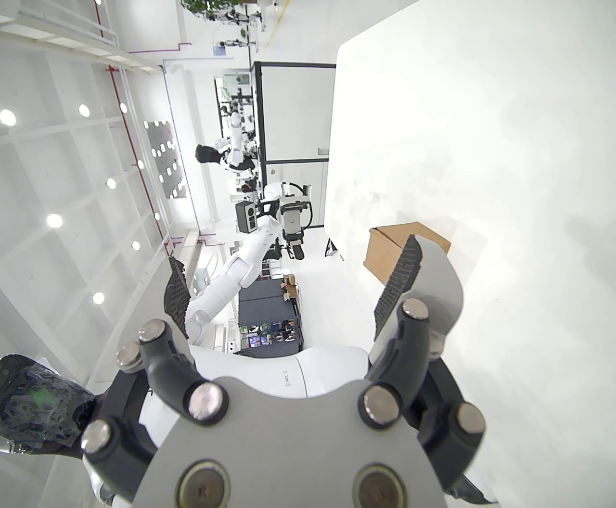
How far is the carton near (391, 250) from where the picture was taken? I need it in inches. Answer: Looking through the camera, the carton near (391, 250) is about 13.4 in away.
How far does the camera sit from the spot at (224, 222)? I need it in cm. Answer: The estimated depth of the spot at (224, 222) from the camera is 700.6 cm.
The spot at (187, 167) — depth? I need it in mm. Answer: Along the camera's viewing axis, the spot at (187, 167) is 6450 mm out.
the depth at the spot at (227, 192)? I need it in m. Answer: In this image, the depth of the spot at (227, 192) is roughly 6.649 m.
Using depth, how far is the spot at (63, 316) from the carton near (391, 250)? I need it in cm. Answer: The actual distance between the spot at (63, 316) and the carton near (391, 250) is close to 536.8 cm.
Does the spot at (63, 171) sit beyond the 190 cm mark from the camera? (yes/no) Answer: yes
